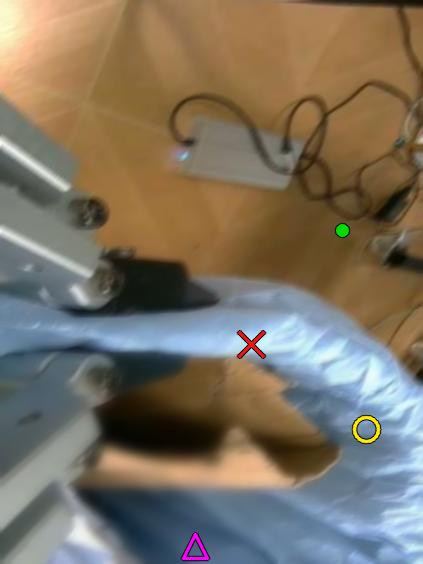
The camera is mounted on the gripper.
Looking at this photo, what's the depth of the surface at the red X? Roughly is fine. 10cm
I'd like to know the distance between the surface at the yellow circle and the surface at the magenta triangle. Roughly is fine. 9cm
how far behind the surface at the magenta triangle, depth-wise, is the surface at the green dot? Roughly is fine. 107cm
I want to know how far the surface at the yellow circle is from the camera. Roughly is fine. 14cm
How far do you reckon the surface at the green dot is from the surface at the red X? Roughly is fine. 121cm
